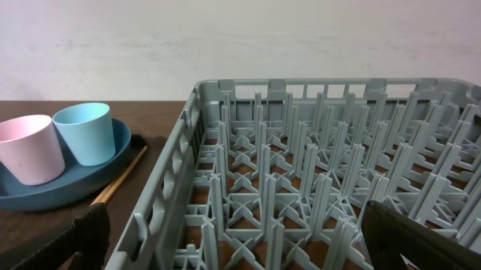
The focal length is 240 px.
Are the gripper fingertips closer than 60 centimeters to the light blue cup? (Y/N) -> Y.
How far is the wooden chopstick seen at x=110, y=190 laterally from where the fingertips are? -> Left by 17.7 centimeters.
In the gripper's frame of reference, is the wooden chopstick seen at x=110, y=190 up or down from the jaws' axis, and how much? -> Down by 13.9 centimeters.
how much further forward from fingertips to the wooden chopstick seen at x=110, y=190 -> 19.8 centimeters.
